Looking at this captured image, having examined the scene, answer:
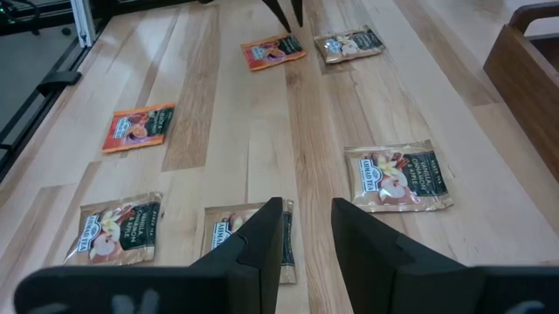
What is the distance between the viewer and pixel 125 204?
0.26 m

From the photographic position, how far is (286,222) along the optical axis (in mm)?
226

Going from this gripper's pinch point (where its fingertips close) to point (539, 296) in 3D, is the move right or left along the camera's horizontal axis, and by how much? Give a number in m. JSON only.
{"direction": "right", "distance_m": 0.023}

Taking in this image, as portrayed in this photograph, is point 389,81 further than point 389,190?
Yes

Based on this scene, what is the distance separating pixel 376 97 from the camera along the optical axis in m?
0.30

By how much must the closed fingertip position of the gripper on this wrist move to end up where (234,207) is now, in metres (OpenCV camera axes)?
(-0.050, 0.023, 0.133)

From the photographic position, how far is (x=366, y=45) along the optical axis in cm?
35.8

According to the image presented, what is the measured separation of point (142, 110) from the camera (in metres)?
0.34

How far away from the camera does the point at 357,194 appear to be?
0.23 meters

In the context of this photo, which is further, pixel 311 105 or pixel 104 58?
pixel 104 58

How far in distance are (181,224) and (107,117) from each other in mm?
199

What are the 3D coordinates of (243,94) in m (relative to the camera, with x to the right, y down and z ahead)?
(-0.044, -0.076, 0.338)

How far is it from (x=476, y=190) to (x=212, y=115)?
26.3 centimetres

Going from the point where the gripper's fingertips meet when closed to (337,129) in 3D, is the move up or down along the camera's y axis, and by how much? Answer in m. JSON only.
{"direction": "up", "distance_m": 0.047}

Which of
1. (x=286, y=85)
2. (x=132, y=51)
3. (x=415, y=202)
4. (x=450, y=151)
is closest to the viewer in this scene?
(x=415, y=202)

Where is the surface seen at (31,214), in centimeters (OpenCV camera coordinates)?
(-23.9, 5.4, 27.0)

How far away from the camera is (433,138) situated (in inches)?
10.23

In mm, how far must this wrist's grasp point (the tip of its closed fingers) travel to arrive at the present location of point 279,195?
137

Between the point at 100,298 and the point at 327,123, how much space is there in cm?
26.8

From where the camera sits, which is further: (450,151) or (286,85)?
(286,85)

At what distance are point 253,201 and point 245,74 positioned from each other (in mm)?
187

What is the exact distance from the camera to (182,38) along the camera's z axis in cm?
44.7

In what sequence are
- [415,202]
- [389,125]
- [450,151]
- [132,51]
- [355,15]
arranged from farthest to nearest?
[132,51] → [355,15] → [389,125] → [450,151] → [415,202]

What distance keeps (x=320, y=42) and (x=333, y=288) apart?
0.31 m

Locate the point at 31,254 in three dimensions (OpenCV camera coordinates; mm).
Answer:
(-216, 83, 243)

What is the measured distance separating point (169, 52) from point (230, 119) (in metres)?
0.20

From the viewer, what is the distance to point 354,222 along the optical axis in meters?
0.08
